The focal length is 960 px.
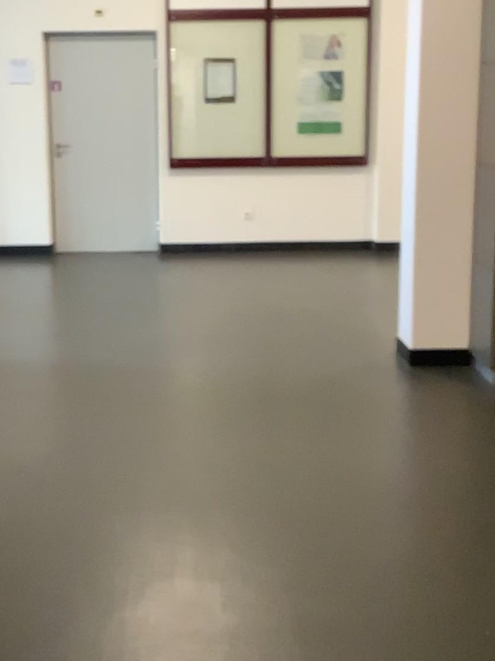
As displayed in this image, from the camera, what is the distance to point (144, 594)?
288 centimetres

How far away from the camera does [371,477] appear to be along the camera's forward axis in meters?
3.75

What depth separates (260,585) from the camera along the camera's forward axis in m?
2.94

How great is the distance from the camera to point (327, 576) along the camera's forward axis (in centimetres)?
301

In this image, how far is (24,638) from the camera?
104 inches

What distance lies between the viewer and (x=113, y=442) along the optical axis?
407 centimetres

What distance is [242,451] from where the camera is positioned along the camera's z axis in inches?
157

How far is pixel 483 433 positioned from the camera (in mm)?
4242
